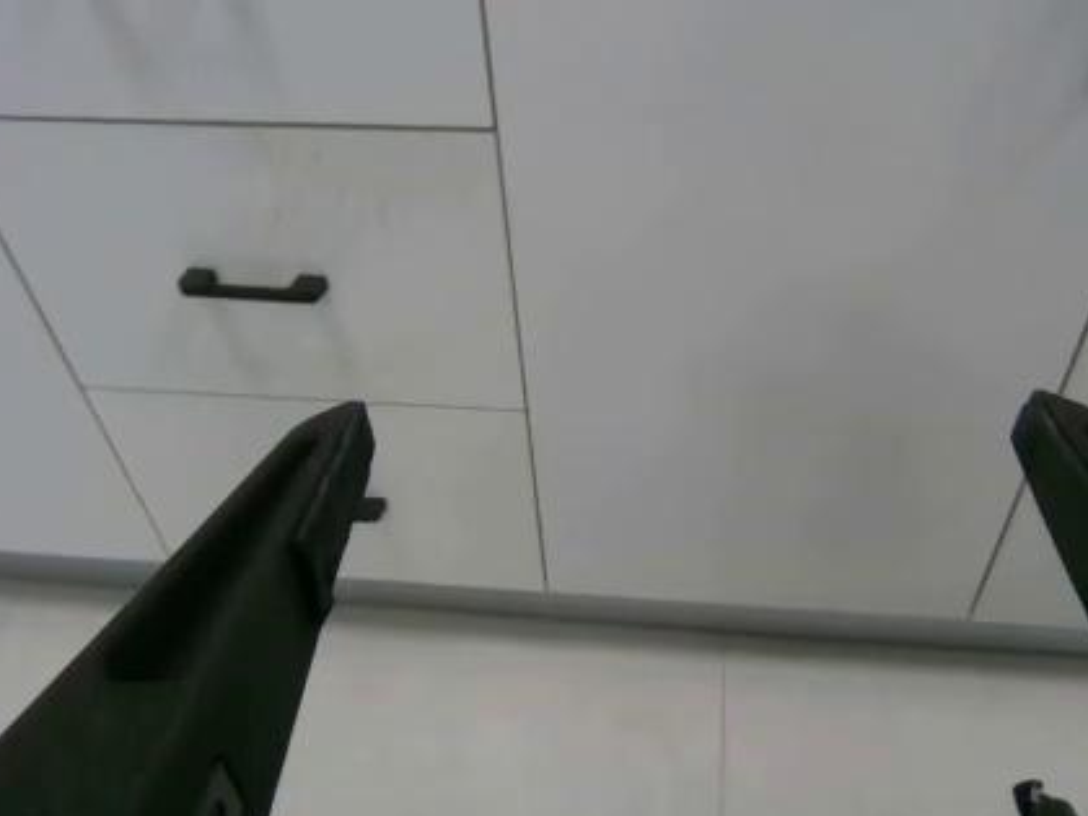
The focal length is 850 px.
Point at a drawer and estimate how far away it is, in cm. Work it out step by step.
Position in the image: (128, 203)
Edges: (15, 258), (505, 271)
Span in the image = sqrt((505 - 15)^2 + (271 - 258)^2) = 490 px
True span: about 36.6 cm
Depth = focal length * true span / span in the image = 850 * 36.6 / 490 = 63.5 cm
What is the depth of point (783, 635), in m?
0.883
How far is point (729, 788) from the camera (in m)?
0.772
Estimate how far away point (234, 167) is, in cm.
55.4
